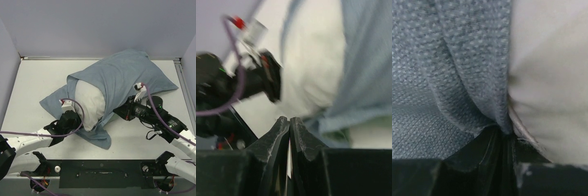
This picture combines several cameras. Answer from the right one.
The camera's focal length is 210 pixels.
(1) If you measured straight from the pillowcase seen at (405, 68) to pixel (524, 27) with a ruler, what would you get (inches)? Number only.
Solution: 2.3
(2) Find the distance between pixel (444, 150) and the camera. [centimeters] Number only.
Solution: 13.4
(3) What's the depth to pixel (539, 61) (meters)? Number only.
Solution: 0.089
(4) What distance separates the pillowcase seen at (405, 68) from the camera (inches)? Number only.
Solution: 4.0
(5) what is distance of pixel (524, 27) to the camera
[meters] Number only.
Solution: 0.084
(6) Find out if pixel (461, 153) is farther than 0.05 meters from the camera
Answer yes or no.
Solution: yes
